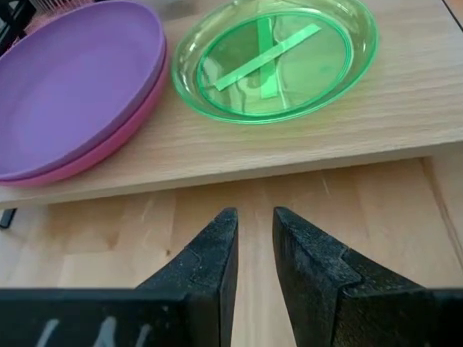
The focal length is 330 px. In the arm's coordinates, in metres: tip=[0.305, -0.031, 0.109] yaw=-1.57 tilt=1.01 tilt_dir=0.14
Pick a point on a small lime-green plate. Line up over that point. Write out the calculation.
Small lime-green plate: pixel (276, 53)
Going straight down, the gripper lands at: (286, 310)
Offset right in the image ≈ 0.018 m, ignoring height (the point only appears left of the landing spot because of the viewpoint)
Offset up in the image ≈ 0.184 m
Image right, in the arm's axes = (cos(yaw), sin(yaw)) = (cos(-1.57), sin(-1.57)) = (0.001, -1.000)
Image up, in the arm's axes = (-sin(yaw), cos(yaw)) = (1.000, 0.001)
Move = offset right * image right + offset up * image up = 0.018 * (0.001, -1.000) + 0.184 * (1.000, 0.001) = (0.184, -0.018) m
Target = tip + move = (0.305, -0.031) + (0.184, -0.018) = (0.489, -0.049) m
Length of the move = sqrt(0.184^2 + (-0.018)^2) = 0.185 m
Lined up to begin with (within 0.02 m)? 0.185 >= 0.02, so no
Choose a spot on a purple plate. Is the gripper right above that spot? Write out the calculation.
Purple plate: pixel (62, 90)
Going straight down, the gripper lands at: (286, 310)
Offset right in the image ≈ -0.181 m
Offset up in the image ≈ 0.190 m
Image right, in the arm's axes = (cos(yaw), sin(yaw)) = (cos(-1.57), sin(-1.57)) = (0.001, -1.000)
Image up, in the arm's axes = (-sin(yaw), cos(yaw)) = (1.000, 0.001)
Move = offset right * image right + offset up * image up = -0.181 * (0.001, -1.000) + 0.190 * (1.000, 0.001) = (0.190, 0.181) m
Target = tip + move = (0.305, -0.031) + (0.190, 0.181) = (0.495, 0.150) m
Length of the move = sqrt(0.190^2 + 0.181^2) = 0.262 m
Lined up (within 0.02 m)? 0.262 >= 0.02, so no
